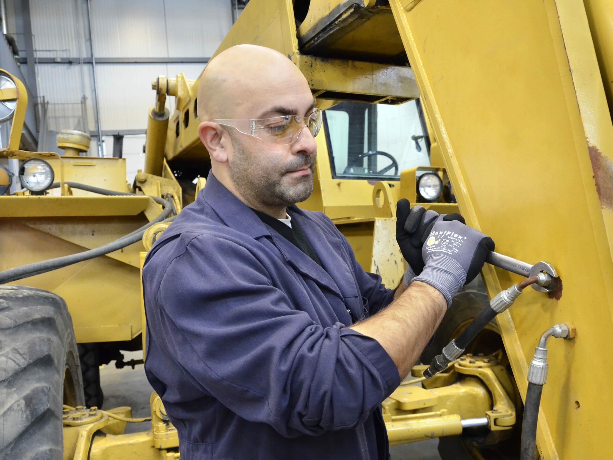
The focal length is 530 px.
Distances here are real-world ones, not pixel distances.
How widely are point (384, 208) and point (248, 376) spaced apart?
165cm

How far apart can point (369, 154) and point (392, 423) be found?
7.14 ft

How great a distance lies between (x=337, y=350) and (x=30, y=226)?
223 cm

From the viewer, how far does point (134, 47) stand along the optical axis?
13.2 meters

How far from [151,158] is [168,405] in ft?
12.1

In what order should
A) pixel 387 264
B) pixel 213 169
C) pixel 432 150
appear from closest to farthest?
pixel 213 169, pixel 387 264, pixel 432 150

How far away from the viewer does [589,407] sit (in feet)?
3.93

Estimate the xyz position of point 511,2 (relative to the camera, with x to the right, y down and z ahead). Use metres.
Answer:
(0.48, -0.53, 1.24)

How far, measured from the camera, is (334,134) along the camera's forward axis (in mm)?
3737

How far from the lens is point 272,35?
2.35 m

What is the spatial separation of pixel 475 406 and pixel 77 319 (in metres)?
1.99

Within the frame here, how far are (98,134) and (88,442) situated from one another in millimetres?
12158

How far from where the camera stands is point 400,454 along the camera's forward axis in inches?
132

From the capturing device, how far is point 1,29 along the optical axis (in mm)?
10899

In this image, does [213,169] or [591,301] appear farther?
[213,169]

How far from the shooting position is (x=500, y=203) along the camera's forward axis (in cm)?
136

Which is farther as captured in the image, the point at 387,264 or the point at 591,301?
the point at 387,264

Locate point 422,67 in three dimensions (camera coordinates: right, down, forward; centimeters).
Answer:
(34, -48, 157)

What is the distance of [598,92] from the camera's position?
1137 millimetres

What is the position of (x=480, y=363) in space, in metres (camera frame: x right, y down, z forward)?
(0.74, 0.57, 2.27)

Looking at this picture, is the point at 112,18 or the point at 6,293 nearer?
the point at 6,293

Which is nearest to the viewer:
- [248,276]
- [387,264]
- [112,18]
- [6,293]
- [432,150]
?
[248,276]

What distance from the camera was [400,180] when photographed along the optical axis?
11.6 feet
